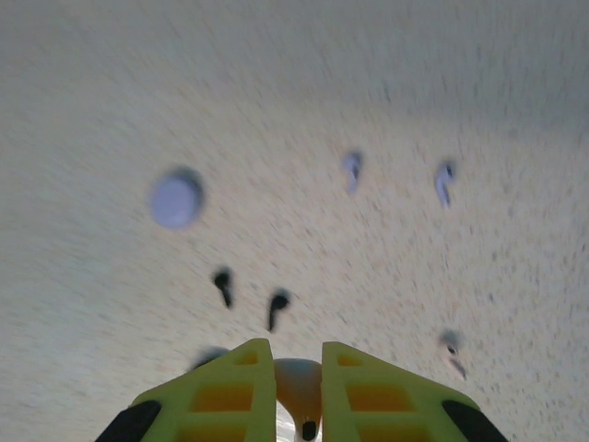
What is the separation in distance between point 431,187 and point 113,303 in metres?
0.308

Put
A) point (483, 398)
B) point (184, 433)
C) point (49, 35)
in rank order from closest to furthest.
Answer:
point (184, 433) → point (483, 398) → point (49, 35)

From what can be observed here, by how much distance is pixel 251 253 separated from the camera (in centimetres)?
32.5

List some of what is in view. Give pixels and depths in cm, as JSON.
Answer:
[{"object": "pale pink earbud", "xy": [299, 386], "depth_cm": 9.3}]

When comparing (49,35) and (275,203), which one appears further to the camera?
(49,35)

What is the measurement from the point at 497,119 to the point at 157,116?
30.7 cm

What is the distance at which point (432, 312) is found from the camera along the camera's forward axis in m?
0.286

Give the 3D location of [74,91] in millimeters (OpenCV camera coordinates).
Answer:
(-235, -138, 391)

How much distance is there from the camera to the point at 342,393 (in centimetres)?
6.5

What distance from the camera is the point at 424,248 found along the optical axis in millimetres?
293

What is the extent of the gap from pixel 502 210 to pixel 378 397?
261 millimetres

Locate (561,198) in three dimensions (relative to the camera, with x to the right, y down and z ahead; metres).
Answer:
(0.201, -0.017, 0.275)

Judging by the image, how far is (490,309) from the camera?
0.277m

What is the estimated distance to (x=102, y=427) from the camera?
33.6cm

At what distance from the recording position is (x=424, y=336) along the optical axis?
0.934 feet

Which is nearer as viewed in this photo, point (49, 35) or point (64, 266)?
point (64, 266)

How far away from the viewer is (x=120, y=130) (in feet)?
1.220

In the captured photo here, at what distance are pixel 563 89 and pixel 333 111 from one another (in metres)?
0.179
